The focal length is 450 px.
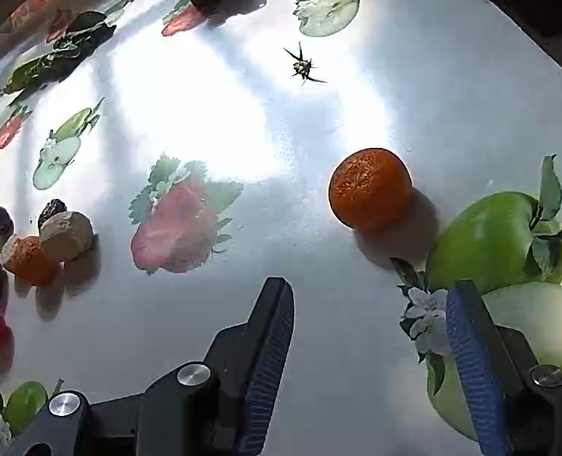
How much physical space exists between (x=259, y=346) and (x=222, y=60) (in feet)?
0.882

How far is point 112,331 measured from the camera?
0.730ft

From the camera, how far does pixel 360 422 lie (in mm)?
146

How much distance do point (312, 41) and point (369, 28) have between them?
46 millimetres

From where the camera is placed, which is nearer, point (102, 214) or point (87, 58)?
point (102, 214)

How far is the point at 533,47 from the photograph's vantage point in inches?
5.63

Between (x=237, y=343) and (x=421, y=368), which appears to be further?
(x=421, y=368)

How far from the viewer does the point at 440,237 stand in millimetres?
164

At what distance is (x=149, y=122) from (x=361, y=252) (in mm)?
204

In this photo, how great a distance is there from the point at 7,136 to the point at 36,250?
289 millimetres

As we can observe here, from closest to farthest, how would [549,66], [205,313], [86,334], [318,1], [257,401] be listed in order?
[257,401]
[549,66]
[205,313]
[86,334]
[318,1]

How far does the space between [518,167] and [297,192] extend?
104 millimetres

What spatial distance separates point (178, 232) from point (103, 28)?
369 millimetres

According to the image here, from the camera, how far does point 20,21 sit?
653mm

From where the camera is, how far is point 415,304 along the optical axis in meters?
0.158

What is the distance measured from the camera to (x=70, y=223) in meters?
0.252

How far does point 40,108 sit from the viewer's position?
44.7 cm

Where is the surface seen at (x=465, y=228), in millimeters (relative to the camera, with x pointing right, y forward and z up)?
(69, 158, -1)

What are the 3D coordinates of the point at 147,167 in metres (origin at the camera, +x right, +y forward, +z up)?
(-0.088, 0.283, 0.037)

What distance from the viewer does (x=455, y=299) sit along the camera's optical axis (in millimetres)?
106

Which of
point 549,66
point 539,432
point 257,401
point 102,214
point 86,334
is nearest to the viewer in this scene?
point 539,432

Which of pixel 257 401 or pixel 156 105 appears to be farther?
pixel 156 105

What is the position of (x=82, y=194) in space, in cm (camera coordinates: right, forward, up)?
(-14.7, 30.4, 2.0)
